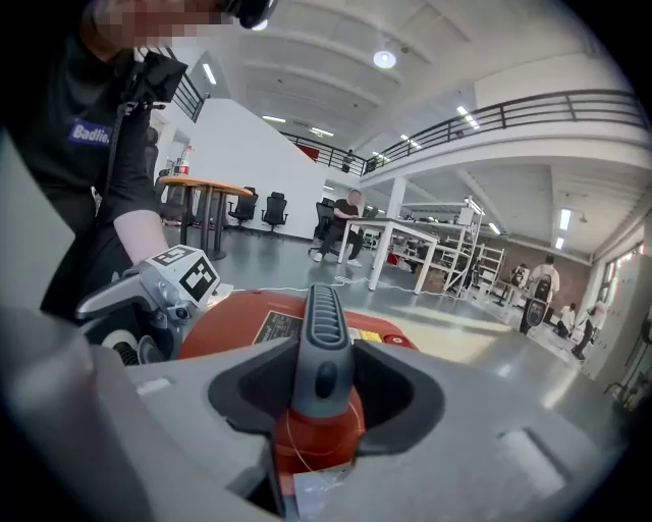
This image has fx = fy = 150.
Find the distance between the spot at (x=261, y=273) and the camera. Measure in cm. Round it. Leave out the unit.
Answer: 134
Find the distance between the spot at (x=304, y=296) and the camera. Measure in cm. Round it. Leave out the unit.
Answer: 111
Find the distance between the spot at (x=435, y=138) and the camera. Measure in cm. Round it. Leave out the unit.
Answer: 259
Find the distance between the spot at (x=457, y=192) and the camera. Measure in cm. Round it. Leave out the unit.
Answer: 339
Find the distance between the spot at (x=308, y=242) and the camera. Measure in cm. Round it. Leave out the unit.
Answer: 421
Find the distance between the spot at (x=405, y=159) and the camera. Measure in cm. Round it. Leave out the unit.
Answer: 316
